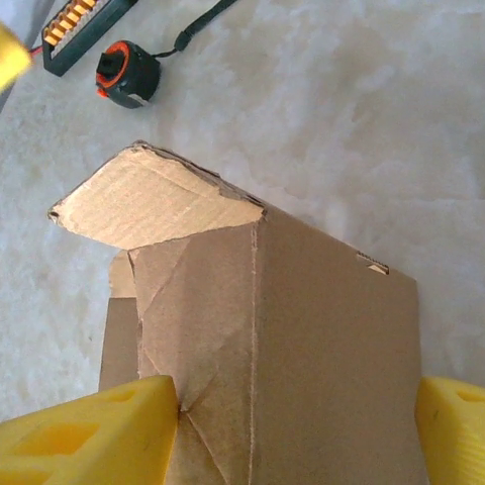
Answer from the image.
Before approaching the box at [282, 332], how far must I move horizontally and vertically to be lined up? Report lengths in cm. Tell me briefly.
It needs 0.4 cm to the left and 1.4 cm up.
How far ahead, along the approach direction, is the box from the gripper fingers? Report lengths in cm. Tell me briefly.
Looks like 0.6 cm.
